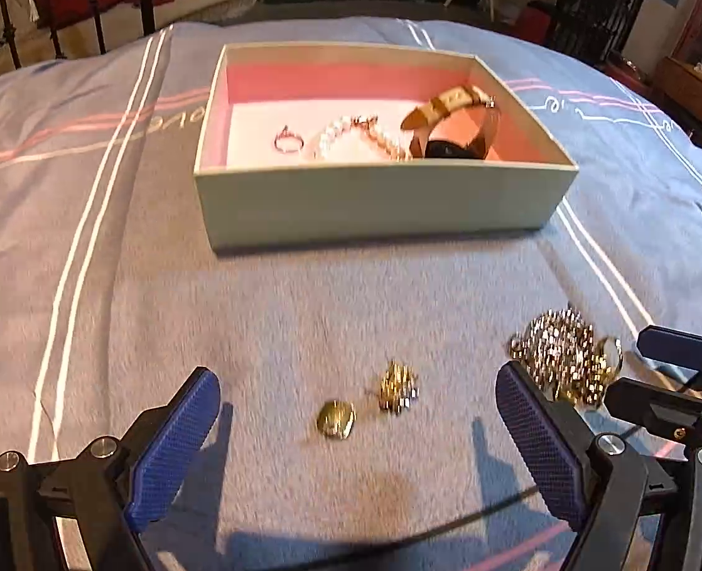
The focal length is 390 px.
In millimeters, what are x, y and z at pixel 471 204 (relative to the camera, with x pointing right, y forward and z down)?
(63, 190, -42)

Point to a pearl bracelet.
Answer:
(359,139)

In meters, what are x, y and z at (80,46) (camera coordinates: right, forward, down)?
(-0.928, 0.870, -0.784)

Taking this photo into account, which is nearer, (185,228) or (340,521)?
(340,521)

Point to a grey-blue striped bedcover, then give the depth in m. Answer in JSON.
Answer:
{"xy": [45, 247], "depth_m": 0.181}

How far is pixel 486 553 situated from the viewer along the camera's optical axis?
0.109 meters

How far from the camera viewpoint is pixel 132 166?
230 millimetres

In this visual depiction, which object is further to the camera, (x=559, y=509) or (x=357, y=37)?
(x=357, y=37)

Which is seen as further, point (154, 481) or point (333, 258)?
point (333, 258)

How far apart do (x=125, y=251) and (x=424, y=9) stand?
2773 mm

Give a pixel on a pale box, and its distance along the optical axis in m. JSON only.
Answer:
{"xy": [384, 203], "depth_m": 0.179}

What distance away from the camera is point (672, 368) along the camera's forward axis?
0.163m

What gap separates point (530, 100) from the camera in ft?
1.069

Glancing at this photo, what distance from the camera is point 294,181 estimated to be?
158 mm

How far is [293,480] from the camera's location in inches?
4.89

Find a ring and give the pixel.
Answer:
(288, 142)

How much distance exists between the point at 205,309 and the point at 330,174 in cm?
8.1

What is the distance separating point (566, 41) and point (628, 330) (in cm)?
215.2

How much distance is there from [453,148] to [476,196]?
0.070m

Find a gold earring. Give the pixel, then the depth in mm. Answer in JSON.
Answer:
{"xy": [398, 387], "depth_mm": 146}

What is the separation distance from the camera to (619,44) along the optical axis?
1.735m

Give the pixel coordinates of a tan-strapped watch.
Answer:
(453, 122)

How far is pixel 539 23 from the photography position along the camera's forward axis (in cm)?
151.5
